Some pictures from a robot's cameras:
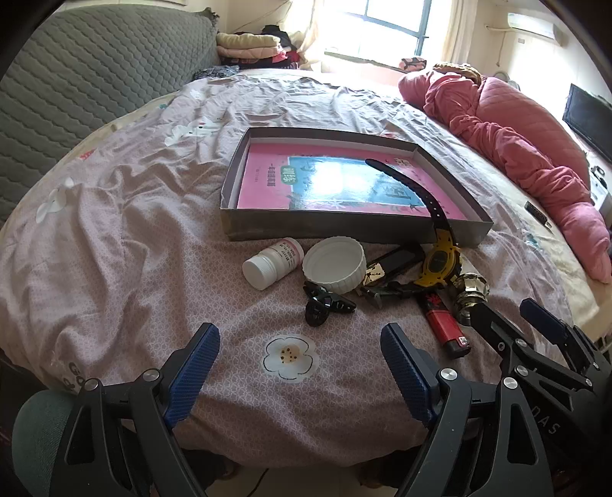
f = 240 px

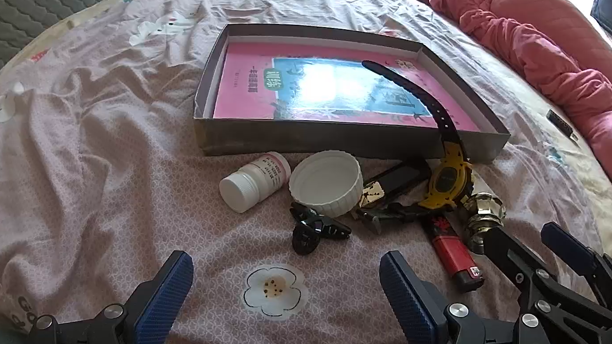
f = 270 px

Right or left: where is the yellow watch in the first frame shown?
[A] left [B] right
[B]
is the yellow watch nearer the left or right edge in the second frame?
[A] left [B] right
[B]
